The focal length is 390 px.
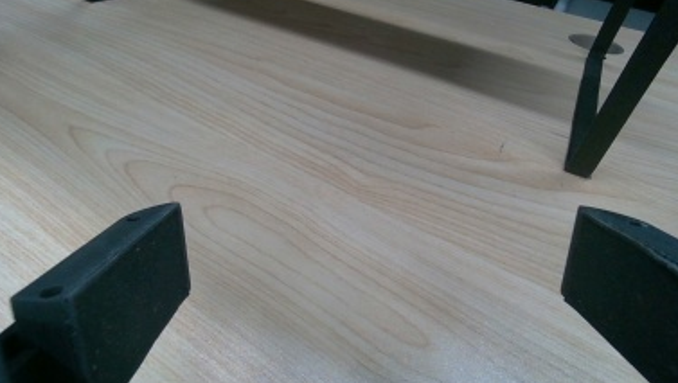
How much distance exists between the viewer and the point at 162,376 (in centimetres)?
7.8

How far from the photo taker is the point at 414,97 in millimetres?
177

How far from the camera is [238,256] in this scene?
10.3 centimetres

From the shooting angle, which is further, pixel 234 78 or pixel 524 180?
pixel 234 78

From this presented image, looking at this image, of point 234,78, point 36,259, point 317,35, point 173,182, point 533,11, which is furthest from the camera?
point 533,11

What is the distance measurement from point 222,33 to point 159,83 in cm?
6.3

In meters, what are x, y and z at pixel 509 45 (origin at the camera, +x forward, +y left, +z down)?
(0.235, -0.103, -0.088)

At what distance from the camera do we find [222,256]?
10.2 cm

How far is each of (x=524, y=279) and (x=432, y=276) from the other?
0.026m

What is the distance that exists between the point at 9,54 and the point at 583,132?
9.83 inches

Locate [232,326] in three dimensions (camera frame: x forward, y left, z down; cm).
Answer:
(8.8, 2.4, 3.0)

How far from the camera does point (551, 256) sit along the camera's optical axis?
0.372 feet

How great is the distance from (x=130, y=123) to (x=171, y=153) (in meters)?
0.025

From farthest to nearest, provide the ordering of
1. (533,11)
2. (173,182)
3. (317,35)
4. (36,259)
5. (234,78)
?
(533,11)
(317,35)
(234,78)
(173,182)
(36,259)

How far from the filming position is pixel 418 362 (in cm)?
8.7

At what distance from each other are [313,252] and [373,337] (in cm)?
2.8

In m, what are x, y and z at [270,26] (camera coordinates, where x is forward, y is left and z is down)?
(0.225, 0.040, -0.096)

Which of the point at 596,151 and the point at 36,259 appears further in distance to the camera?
the point at 596,151

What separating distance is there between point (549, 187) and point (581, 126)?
5.0cm

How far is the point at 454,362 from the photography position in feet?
0.287

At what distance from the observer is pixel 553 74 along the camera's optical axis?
0.209 meters

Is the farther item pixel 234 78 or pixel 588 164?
pixel 234 78

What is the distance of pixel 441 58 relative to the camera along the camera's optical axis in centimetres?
21.3
